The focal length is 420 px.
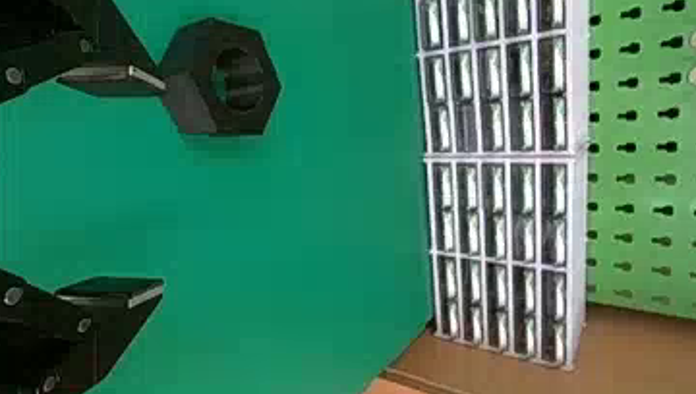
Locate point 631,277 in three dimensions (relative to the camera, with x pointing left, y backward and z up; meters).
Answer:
(-0.470, -0.696, -0.133)

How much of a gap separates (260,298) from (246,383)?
0.080 m

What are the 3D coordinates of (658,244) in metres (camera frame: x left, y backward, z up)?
(-0.490, -0.661, -0.075)

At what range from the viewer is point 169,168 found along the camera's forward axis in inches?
13.03

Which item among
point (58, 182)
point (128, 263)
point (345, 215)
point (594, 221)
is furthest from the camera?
point (594, 221)

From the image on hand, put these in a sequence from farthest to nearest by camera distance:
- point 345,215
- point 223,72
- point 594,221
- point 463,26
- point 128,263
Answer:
point 594,221 → point 463,26 → point 345,215 → point 223,72 → point 128,263

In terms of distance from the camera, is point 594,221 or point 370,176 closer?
point 370,176

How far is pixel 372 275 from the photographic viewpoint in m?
0.580

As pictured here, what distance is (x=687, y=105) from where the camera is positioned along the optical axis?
23.47 inches

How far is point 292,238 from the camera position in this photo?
0.447 metres

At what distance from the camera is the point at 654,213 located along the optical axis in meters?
0.654

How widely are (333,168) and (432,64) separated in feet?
0.893

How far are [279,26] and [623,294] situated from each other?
69.8 centimetres

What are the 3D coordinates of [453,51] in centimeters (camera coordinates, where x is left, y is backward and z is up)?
(-15.8, -62.3, 22.0)

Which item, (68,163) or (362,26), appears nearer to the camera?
(68,163)

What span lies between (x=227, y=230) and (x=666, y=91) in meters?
0.646

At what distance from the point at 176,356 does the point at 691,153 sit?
0.721 meters

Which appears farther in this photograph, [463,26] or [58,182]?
[463,26]

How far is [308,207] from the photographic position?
46.8 cm

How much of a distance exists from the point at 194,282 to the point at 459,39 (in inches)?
19.79

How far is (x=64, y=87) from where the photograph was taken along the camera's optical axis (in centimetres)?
27.0

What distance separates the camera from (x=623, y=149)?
66.3cm

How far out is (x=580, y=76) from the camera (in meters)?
0.597
